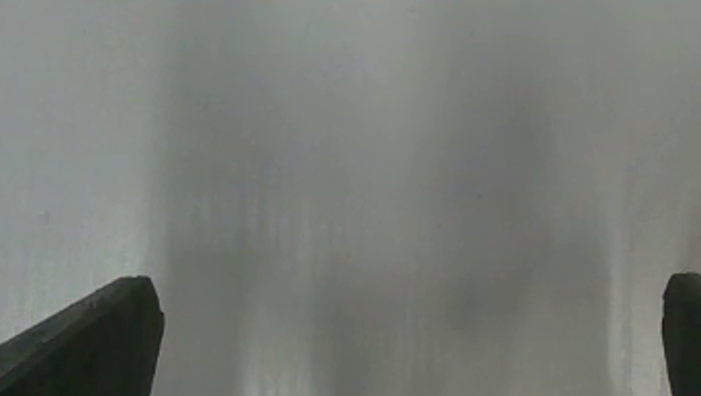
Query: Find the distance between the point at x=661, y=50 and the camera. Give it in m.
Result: 0.174
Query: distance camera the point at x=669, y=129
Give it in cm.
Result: 17.3
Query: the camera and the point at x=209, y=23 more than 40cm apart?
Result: nope
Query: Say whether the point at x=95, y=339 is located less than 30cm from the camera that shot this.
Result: yep
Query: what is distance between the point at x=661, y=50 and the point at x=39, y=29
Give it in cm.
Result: 12.5
